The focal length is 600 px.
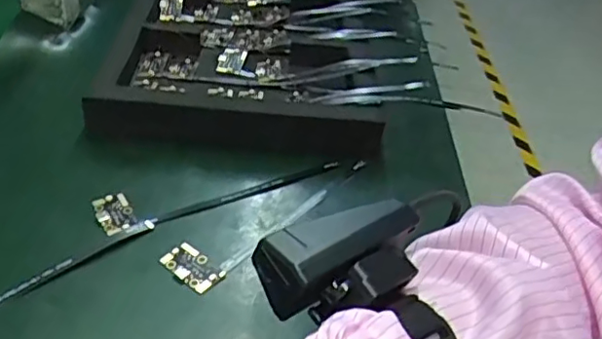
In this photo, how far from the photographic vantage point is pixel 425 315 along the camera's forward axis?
238mm

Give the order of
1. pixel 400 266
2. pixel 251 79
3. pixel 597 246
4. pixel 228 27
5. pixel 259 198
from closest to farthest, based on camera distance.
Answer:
pixel 400 266, pixel 597 246, pixel 259 198, pixel 251 79, pixel 228 27

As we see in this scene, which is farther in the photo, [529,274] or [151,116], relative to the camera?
[151,116]

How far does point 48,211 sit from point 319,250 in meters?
0.214

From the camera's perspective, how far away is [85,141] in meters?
0.428

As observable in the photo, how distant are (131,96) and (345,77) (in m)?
0.179

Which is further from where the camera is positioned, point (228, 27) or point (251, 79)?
point (228, 27)

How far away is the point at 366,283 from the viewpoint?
229 millimetres

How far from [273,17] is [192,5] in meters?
0.080

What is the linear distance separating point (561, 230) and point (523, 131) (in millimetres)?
2102

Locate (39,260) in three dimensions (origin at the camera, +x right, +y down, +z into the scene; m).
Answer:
(-0.148, 0.052, 0.338)

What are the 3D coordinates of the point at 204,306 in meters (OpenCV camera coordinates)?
(-0.054, 0.076, 0.331)

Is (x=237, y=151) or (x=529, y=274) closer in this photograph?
(x=529, y=274)

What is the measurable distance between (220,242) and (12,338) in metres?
0.124

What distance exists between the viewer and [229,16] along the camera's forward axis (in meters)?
0.599

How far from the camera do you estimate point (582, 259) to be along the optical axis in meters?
0.293

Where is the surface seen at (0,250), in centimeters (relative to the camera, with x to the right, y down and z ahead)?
(-17.1, 4.6, 33.9)

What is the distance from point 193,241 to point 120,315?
0.064 meters

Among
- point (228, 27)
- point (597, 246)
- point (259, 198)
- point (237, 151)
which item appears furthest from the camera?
point (228, 27)

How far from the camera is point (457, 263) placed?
26.0cm

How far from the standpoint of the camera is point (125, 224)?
367mm

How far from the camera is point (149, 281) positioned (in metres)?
0.338

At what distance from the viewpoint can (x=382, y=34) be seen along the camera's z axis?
56.8cm
